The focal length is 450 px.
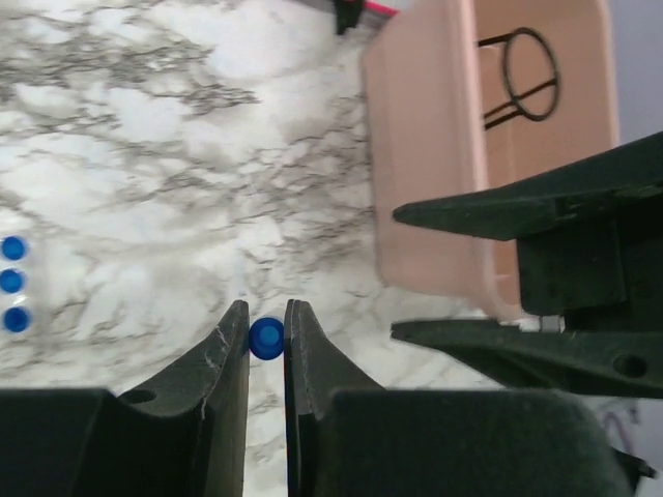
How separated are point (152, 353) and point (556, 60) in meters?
0.470

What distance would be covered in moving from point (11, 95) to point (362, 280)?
325 mm

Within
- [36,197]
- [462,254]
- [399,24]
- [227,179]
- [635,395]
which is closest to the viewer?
[635,395]

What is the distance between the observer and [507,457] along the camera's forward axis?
32mm

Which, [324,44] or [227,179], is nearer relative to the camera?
[227,179]

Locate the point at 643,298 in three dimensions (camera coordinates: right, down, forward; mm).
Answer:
(121, 20, 183)

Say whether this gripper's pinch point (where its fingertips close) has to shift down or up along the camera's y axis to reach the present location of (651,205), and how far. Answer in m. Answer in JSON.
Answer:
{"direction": "up", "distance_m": 0.037}

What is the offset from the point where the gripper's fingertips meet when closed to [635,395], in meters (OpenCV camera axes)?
(0.130, 0.033, 0.024)

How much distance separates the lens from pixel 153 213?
336mm

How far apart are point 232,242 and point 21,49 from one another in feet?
0.664

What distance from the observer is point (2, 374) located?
27.5 centimetres

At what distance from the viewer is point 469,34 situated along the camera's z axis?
1.080ft

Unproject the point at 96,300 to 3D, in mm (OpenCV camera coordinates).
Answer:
(-170, 38, 310)

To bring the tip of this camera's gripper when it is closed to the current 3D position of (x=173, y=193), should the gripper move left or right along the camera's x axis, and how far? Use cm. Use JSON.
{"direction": "left", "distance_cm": 10.5}

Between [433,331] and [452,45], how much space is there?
24.9 centimetres

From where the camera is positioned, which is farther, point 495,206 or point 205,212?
point 205,212

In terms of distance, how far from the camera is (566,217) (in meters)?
0.197

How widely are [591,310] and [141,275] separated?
28.5 centimetres

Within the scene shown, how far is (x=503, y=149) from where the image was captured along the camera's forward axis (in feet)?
1.739

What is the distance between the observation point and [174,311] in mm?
342

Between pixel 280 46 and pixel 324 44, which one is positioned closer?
pixel 280 46

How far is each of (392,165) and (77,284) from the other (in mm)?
283

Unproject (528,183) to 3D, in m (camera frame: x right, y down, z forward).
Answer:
(0.079, -0.026, 0.187)

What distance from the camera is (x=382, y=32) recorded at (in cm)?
42.2

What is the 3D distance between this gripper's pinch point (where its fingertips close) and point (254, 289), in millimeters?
239

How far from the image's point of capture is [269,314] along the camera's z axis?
15.32 inches

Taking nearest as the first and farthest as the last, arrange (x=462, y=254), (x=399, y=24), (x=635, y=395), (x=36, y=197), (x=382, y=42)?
1. (x=635, y=395)
2. (x=36, y=197)
3. (x=462, y=254)
4. (x=399, y=24)
5. (x=382, y=42)
